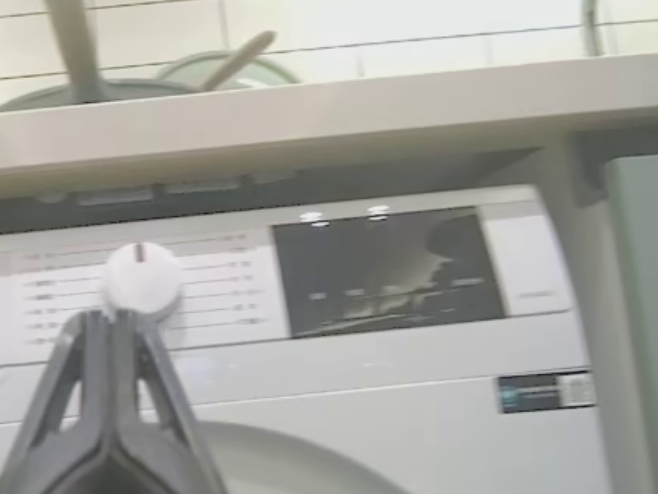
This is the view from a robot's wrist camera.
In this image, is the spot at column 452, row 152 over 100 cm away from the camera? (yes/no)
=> no
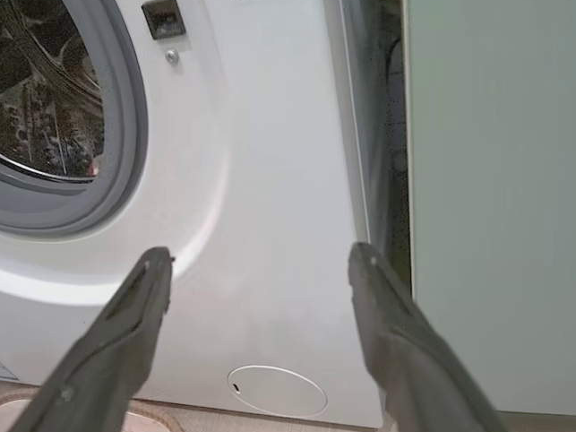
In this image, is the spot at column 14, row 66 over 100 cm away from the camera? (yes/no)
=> no
